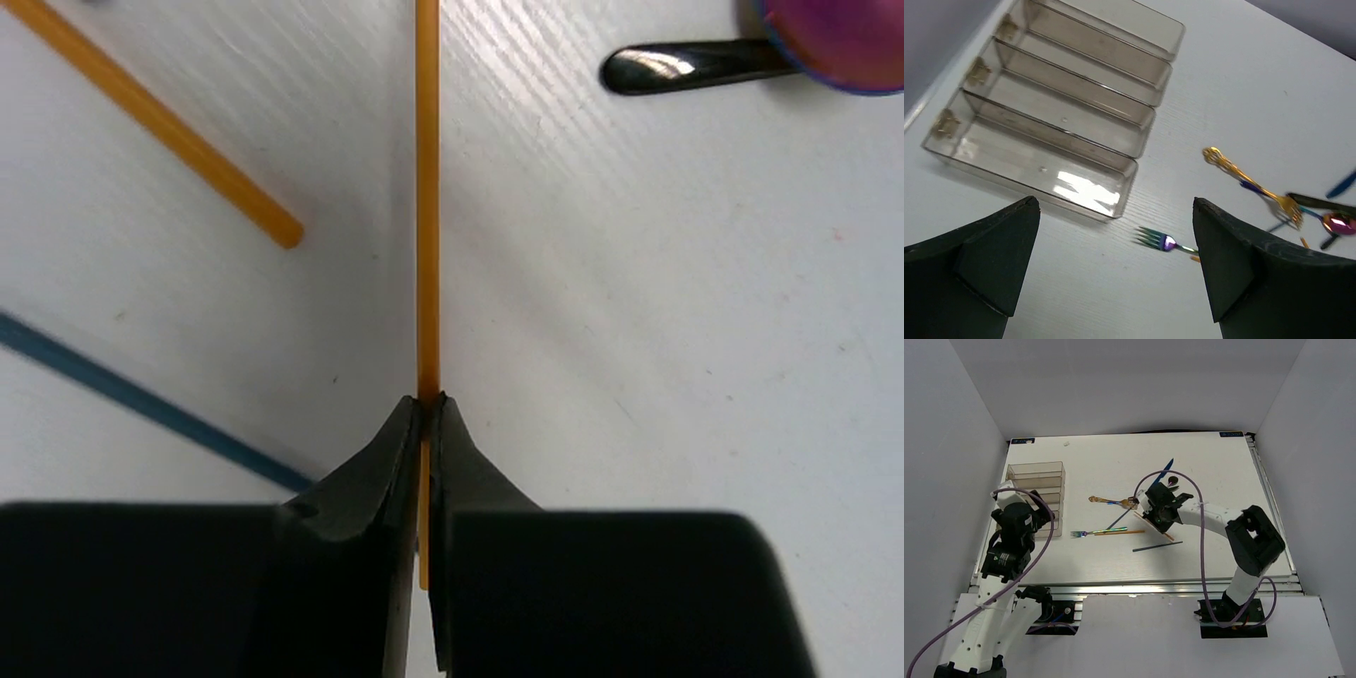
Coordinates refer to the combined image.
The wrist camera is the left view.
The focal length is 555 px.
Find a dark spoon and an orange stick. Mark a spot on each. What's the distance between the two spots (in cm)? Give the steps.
Dark spoon: pixel (692, 64), depth ≈ 13.1 cm
Orange stick: pixel (424, 212), depth ≈ 14.2 cm
Offset across the image ≈ 7.3 cm
Depth offset = 14.2 − 13.1 = 1.1 cm
Total distance = √(offset across the image² + depth offset²) = √(7.3² + 1.1²) = 7.4 cm
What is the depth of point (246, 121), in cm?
13.1
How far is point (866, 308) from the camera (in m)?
0.170
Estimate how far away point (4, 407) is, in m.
0.161
